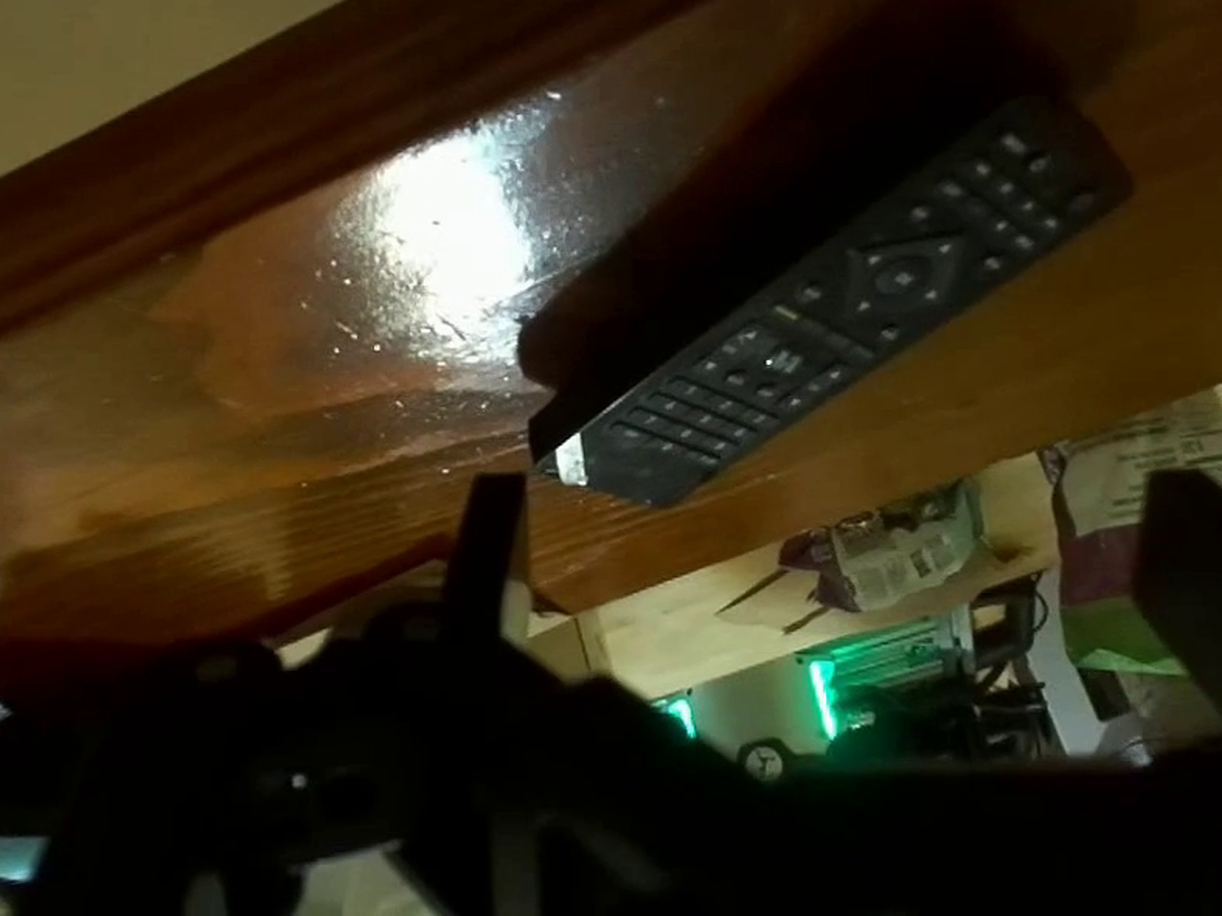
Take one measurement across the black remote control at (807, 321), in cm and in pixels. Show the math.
Real span ≈ 15.9 cm
Endpoints: (565, 482), (1095, 132)
Span in pixels = sqrt((1095 - 565)^2 + (482 - 132)^2) = 635 px
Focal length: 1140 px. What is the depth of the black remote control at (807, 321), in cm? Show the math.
Distance from the camera = focal length * real span / span in pixels = 1140 * 15.9 / 635 = 28.5 cm
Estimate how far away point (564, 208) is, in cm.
26.5
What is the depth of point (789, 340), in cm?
28.2
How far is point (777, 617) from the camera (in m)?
0.825
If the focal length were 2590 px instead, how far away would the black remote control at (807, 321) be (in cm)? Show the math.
Distance from the camera = focal length * real span / span in pixels = 2590 * 15.9 / 635 = 64.9 cm
